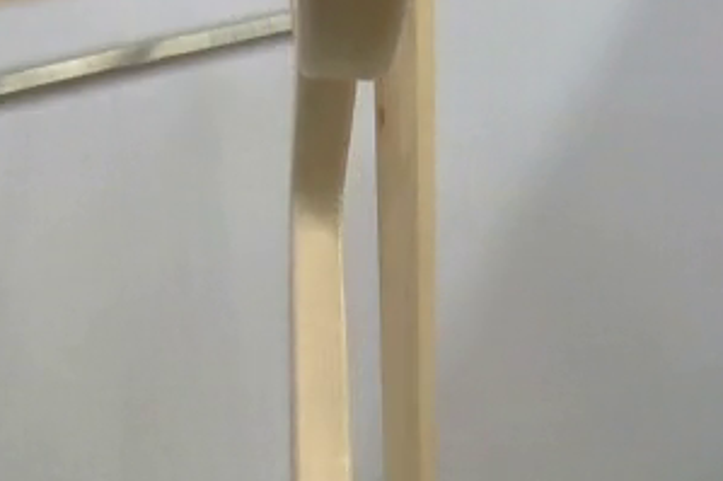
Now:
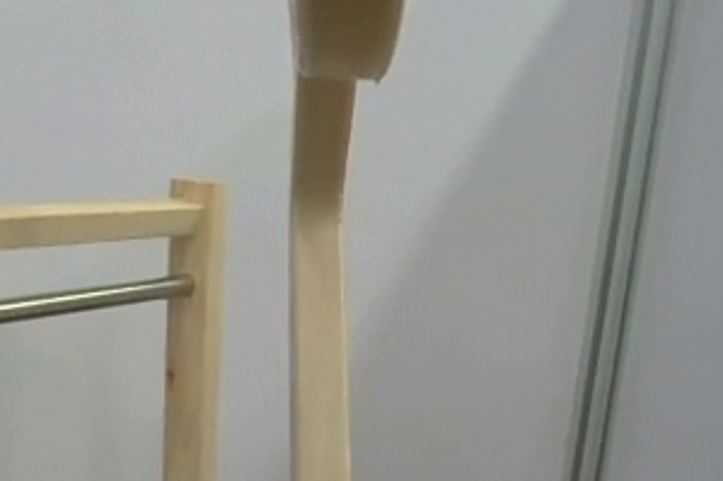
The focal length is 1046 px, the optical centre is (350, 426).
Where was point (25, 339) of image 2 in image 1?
[225, 83]
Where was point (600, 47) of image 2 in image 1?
out of view
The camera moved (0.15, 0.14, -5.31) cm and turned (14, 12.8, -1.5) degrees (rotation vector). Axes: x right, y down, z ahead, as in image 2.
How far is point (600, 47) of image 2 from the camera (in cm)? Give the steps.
In image 1: out of view, so can't triangulate
Depth ~ 88.2 cm
